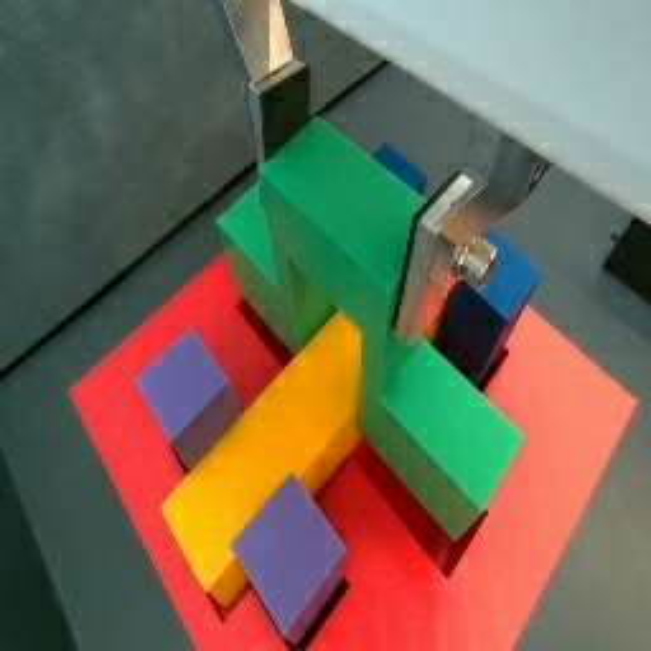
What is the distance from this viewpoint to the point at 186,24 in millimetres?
338

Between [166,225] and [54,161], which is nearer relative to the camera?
[54,161]

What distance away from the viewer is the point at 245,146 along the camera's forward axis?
0.372 metres

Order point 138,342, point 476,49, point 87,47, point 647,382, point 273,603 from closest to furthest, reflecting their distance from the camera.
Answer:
point 476,49, point 273,603, point 138,342, point 647,382, point 87,47

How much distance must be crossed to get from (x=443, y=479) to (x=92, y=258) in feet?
0.959

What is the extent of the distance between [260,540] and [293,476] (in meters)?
0.021

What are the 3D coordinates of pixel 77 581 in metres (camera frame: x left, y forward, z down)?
(0.145, 0.237, 0.114)

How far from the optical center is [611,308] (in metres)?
0.307

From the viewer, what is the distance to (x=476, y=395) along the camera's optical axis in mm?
171

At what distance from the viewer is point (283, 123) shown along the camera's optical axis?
15.2 cm

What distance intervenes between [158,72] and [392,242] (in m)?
0.289

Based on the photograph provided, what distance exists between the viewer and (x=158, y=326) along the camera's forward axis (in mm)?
247

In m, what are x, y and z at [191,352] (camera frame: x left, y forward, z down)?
(0.055, 0.175, 0.008)

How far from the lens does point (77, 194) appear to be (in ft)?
1.012

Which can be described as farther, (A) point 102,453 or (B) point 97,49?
(B) point 97,49

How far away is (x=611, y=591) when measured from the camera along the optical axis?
22.7 cm

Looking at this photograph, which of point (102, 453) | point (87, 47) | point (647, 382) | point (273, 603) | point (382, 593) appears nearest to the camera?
point (273, 603)

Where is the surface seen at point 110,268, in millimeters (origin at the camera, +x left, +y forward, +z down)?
(170, 324, -37)

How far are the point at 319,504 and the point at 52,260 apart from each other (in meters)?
0.253

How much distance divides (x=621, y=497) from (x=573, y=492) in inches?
3.23

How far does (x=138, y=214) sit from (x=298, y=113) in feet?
0.746

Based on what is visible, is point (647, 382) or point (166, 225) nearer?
point (647, 382)

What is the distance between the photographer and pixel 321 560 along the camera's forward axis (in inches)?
5.46
